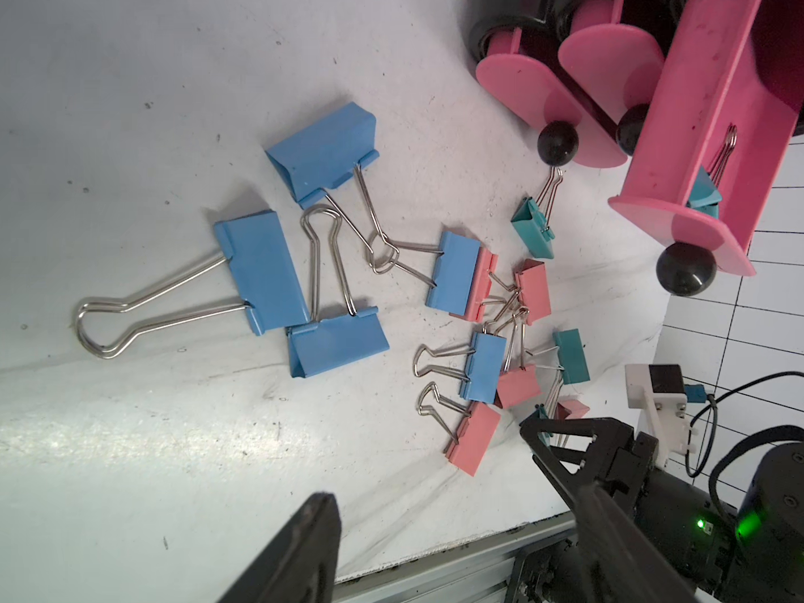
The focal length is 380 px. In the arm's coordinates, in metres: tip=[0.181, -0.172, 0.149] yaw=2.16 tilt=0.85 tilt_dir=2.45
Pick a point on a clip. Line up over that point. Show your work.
Clip: at (255, 253)
Spot straight below the gripper: (239, 353)
Offset right in the image ≈ 0.008 m
Offset up in the image ≈ 0.045 m
Image right, in the arm's axes = (cos(yaw), sin(yaw)) = (cos(2.16), sin(2.16)) = (-0.556, 0.831)
Image up, in the arm's axes = (-sin(yaw), cos(yaw)) = (-0.831, -0.556)
Move = offset right * image right + offset up * image up = 0.008 * (-0.556, 0.831) + 0.045 * (-0.831, -0.556) = (-0.042, -0.018) m
New position = tip + move = (0.181, -0.172) + (-0.042, -0.018) = (0.139, -0.190) m
Distance to move = sqrt((-0.042)^2 + (-0.018)^2) = 0.046 m
Lined up before the move (within 0.02 m)? 0.046 >= 0.02, so no
